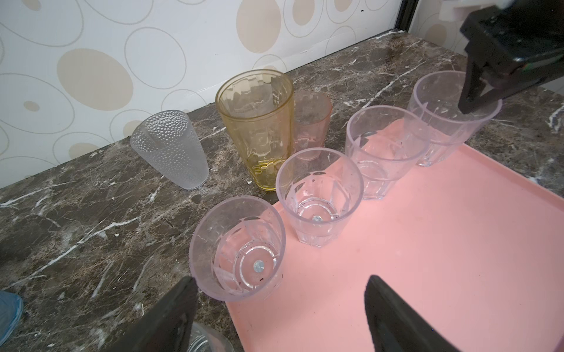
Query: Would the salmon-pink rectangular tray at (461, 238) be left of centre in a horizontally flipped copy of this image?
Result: yes
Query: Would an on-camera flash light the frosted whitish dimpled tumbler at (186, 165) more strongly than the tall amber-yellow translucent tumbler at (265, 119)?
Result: no
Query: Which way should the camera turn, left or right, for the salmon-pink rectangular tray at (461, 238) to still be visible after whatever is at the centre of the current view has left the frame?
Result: right
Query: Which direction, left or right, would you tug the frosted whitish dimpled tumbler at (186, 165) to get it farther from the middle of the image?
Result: left
